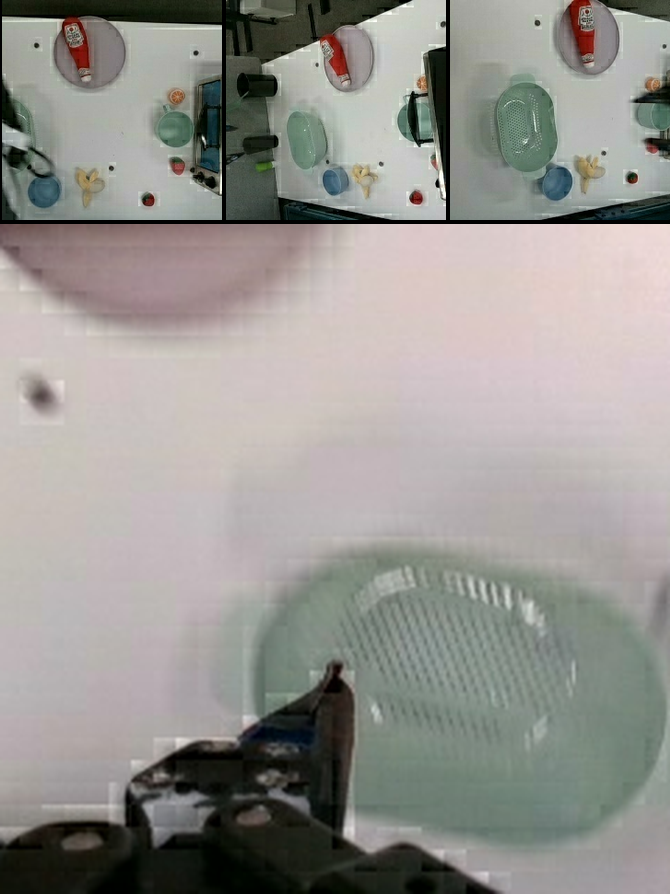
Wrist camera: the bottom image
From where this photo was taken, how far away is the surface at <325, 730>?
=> About 13.1 cm
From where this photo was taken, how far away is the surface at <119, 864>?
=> About 9.5 cm
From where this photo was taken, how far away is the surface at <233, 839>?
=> About 9.9 cm
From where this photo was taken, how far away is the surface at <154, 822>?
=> About 10.9 cm
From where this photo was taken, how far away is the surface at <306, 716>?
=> About 13.7 cm
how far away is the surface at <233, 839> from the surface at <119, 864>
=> About 1.3 cm
